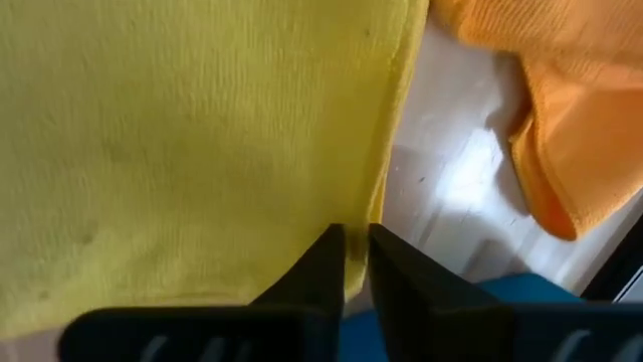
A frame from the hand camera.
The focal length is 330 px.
Across the image, toward the yellow towel near (199,112), which way does the soft orange microfiber towel near (588,179) need to go? Left or right?
Answer:
left
Should the gripper be moved down or up in the picture so that it moves toward the yellow towel near (199,112)?
Answer:
up
If a person carried the soft orange microfiber towel near (588,179) to the yellow towel near (199,112), would they be moving it farther from the camera or closer to the camera?
Answer:
closer
The soft orange microfiber towel near (588,179) doesn't move. Which direction in the frame, up or down, does the yellow towel near (199,112) have to travel to reach it?
Answer:
down
